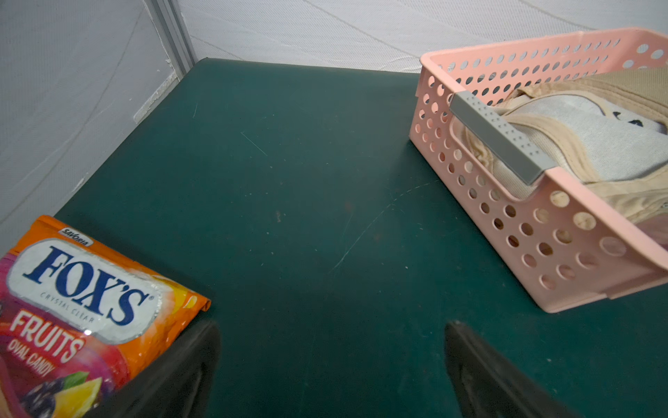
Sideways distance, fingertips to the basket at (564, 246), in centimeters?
Right: 13 cm
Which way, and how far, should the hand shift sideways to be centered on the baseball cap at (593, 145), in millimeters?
Right: 198 mm
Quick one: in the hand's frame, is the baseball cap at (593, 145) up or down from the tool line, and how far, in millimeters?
Up: 45 mm
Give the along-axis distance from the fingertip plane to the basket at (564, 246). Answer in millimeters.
~44 mm
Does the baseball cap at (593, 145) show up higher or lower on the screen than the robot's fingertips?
Higher
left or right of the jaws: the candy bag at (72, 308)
Left
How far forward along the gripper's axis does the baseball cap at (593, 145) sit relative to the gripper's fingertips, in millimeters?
~112 mm
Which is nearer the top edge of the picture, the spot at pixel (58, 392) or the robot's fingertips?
The robot's fingertips
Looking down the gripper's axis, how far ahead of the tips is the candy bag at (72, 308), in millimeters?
~35 mm
